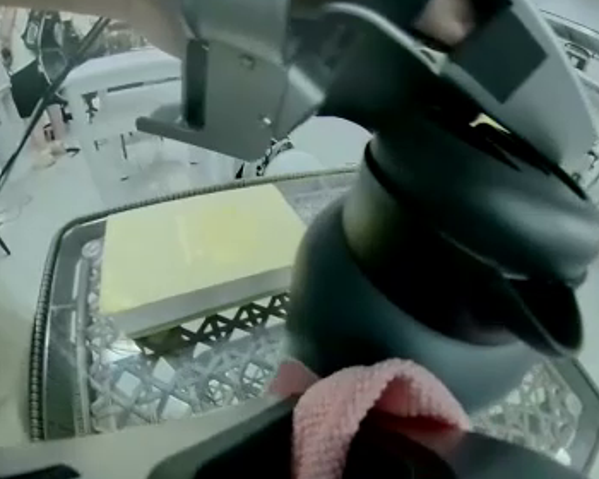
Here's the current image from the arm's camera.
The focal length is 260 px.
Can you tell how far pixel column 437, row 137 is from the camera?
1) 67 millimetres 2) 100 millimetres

2

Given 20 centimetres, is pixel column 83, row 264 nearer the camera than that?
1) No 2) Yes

1

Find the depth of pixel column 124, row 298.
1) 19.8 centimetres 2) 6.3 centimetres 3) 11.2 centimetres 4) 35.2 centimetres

1

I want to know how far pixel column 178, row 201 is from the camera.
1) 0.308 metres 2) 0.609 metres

1

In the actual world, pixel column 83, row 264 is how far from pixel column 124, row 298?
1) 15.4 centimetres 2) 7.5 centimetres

1

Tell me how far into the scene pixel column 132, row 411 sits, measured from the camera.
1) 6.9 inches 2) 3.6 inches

1

